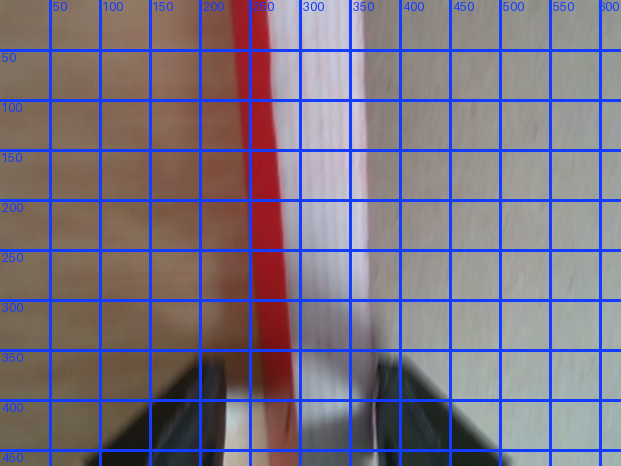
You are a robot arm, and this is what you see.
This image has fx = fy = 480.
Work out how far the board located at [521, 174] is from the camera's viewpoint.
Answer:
The camera sees the board located at [521, 174] at a depth of 10.5 cm.
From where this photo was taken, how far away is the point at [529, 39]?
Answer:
The point at [529, 39] is at a depth of 9.8 cm.
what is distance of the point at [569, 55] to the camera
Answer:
The distance between the lens and the point at [569, 55] is 10.3 cm.
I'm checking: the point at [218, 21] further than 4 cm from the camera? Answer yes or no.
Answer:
yes
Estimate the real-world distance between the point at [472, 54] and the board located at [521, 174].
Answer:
The point at [472, 54] and the board located at [521, 174] are 2.9 cm apart.
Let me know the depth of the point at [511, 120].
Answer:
The point at [511, 120] sits 10.0 cm from the camera.
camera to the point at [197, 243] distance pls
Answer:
Looking through the camera, the point at [197, 243] is about 9.0 cm away.
